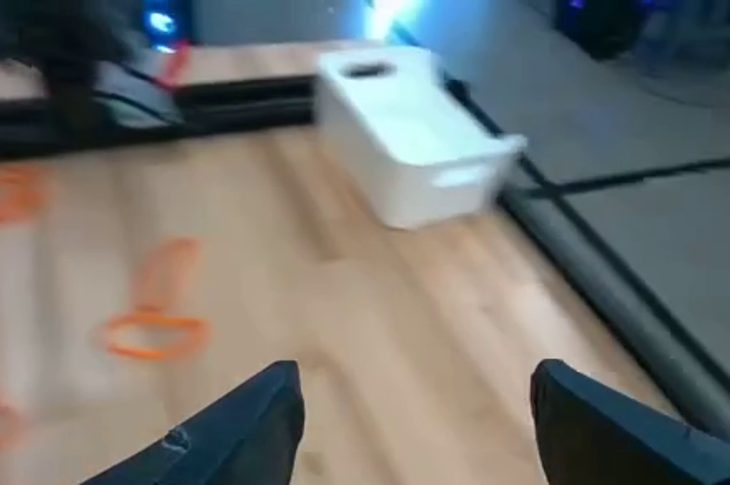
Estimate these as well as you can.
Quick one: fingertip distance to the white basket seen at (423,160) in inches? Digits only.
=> 14.8
